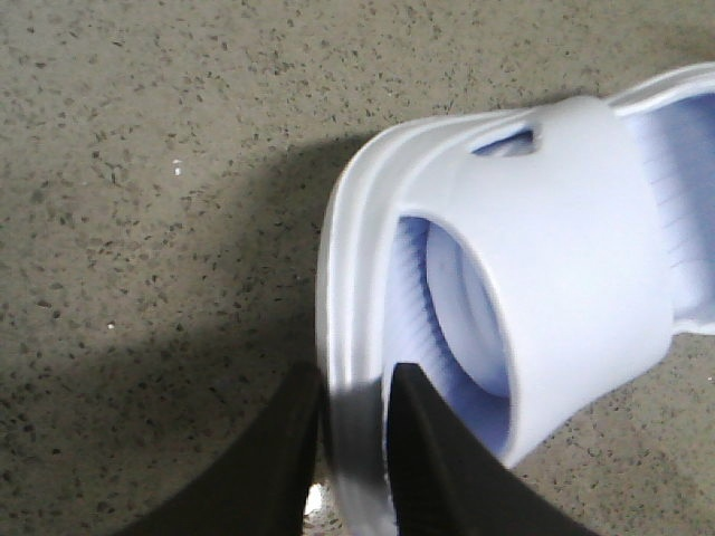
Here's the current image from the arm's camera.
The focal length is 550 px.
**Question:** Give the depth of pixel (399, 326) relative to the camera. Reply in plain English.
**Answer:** Pixel (399, 326) appears at a camera distance of 5.9 inches.

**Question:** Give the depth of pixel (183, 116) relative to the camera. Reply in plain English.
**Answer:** Pixel (183, 116) appears at a camera distance of 7.3 inches.

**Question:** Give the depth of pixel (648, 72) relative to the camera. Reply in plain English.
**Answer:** Pixel (648, 72) appears at a camera distance of 13.6 inches.

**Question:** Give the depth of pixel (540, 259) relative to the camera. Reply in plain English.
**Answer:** Pixel (540, 259) appears at a camera distance of 5.5 inches.

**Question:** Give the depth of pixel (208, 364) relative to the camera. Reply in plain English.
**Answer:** Pixel (208, 364) appears at a camera distance of 6.6 inches.

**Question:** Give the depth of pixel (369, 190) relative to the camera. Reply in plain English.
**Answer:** Pixel (369, 190) appears at a camera distance of 5.3 inches.

